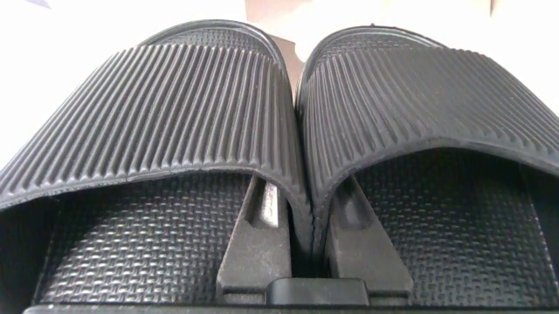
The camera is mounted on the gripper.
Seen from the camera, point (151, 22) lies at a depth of 34.9 cm.
